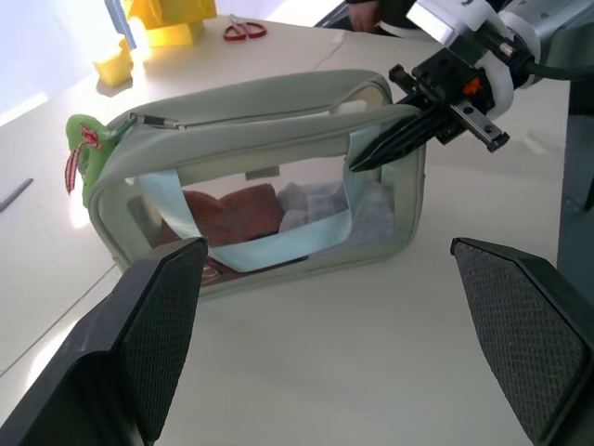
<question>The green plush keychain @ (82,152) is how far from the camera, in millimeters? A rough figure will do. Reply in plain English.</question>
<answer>Somewhere near 265 mm.</answer>
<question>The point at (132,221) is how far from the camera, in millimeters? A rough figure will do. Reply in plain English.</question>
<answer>Somewhere near 272 mm.</answer>
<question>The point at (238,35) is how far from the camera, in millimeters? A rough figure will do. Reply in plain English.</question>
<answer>Somewhere near 760 mm.</answer>
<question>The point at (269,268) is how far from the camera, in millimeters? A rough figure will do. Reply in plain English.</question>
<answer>Somewhere near 324 mm.</answer>
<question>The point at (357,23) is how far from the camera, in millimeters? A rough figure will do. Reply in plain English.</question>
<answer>Somewhere near 818 mm.</answer>
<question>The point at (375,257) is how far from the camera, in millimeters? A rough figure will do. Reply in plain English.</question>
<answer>Somewhere near 335 mm.</answer>
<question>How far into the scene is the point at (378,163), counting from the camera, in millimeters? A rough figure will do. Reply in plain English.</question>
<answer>Close to 269 mm.</answer>
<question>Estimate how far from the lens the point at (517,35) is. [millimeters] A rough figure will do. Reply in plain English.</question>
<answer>I'd estimate 245 mm.</answer>
